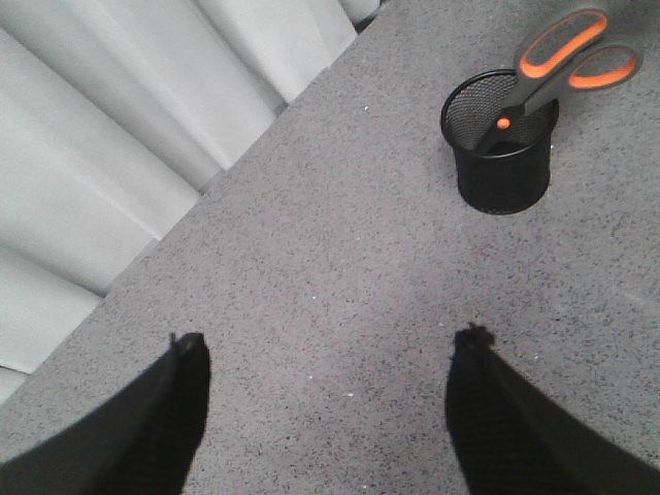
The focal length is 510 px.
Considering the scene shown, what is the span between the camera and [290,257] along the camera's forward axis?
0.515 metres

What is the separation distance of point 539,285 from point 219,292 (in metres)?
0.304

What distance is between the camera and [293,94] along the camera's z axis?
0.614 m

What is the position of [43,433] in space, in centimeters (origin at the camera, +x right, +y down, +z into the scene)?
(-28.2, 20.3, 50.5)

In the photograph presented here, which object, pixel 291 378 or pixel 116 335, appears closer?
pixel 291 378

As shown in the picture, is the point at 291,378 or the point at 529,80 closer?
the point at 529,80

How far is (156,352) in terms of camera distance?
1.674ft

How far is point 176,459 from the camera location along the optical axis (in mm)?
92

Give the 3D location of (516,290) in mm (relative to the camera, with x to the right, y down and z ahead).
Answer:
(156, 53, 430)

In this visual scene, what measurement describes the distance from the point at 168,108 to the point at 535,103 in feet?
1.094

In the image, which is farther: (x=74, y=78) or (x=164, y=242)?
(x=164, y=242)

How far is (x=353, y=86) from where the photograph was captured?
60.1 centimetres

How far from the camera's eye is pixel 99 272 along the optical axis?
0.558m

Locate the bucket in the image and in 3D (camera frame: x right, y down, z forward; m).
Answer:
[502, 155], at (0.129, -0.054, 0.383)

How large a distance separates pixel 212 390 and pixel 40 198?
0.233 meters

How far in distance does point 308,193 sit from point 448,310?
0.197 meters

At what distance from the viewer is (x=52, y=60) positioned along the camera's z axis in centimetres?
42.5

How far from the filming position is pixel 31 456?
0.067 meters
